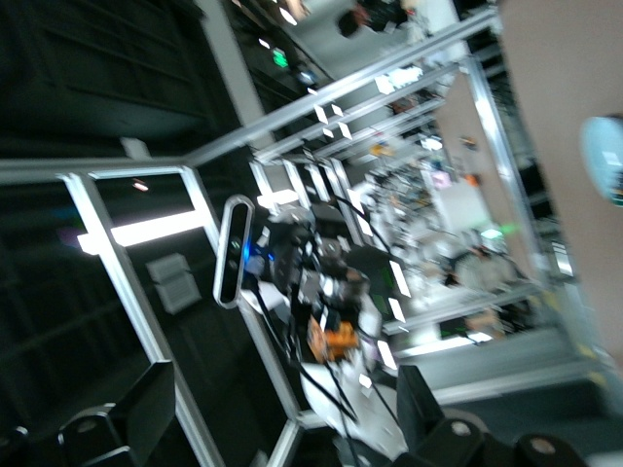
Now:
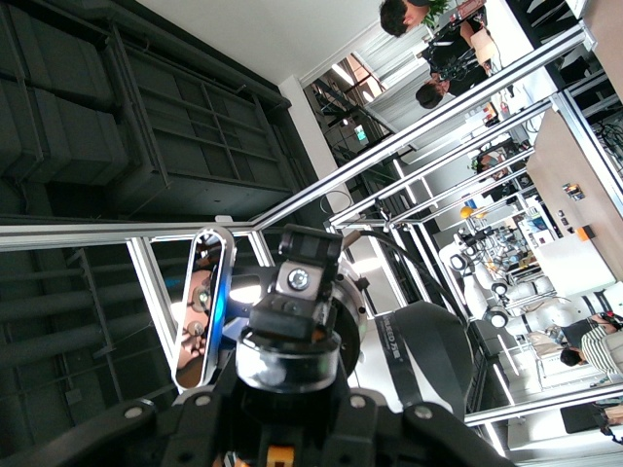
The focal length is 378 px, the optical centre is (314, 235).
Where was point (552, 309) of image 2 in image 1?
[440, 242]
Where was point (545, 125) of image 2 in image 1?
[454, 83]
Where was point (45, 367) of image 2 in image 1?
out of view
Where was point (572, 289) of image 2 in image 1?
[458, 226]
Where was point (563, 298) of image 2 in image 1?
[450, 233]
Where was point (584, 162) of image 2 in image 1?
[481, 122]
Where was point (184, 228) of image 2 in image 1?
[117, 164]
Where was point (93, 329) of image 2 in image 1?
out of view
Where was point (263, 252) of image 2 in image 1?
[197, 188]
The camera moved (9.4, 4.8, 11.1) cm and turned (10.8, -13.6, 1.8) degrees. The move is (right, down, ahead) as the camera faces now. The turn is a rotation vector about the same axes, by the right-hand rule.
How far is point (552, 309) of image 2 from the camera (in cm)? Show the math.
Same point in image 1: (440, 242)
Lens distortion: small
Without the rotation = (440, 242) rotated by (-10.8, 13.6, -1.8) degrees = (556, 314)
Parallax in y = 314 - 309 = 5 px, too small to triangulate
Depth by eye ≈ 220.2 cm
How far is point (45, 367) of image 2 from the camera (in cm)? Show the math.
Same point in image 1: out of view, so can't triangulate
Depth by eye ≈ 234.7 cm
